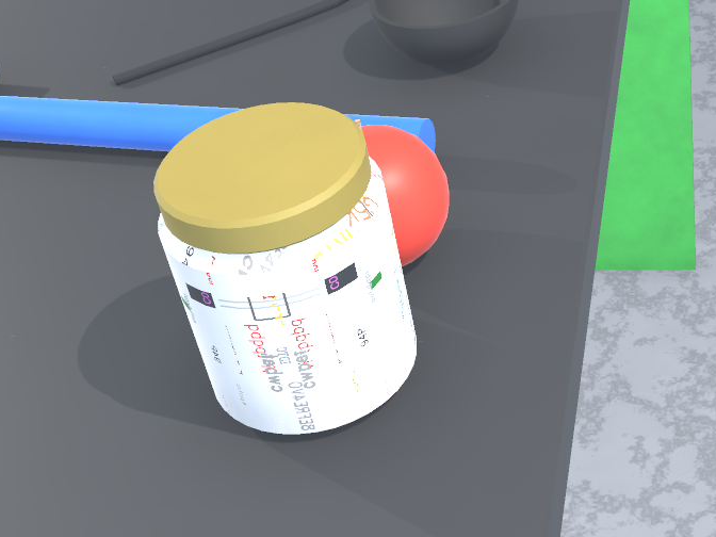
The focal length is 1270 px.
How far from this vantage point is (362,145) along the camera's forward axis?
462 millimetres

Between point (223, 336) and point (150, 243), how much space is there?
0.17 metres

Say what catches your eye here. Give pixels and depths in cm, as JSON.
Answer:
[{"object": "jar", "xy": [287, 266], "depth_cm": 44.5}]

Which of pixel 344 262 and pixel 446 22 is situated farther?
pixel 446 22

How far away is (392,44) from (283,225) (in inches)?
11.08

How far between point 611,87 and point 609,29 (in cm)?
5.6

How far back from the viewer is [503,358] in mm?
515

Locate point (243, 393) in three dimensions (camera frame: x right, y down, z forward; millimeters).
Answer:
(-44, 48, 490)

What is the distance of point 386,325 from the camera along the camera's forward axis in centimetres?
48.4

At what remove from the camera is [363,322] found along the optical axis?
473 millimetres

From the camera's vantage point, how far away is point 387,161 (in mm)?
537

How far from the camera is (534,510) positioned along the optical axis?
45.1 centimetres

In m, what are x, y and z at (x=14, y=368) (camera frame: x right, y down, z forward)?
(-0.152, 0.044, 0.569)

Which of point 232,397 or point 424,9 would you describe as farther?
point 424,9

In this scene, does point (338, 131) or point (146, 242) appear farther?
point (146, 242)

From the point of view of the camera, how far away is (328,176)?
0.45 m

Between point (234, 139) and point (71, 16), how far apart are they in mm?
412

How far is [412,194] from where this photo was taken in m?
0.54
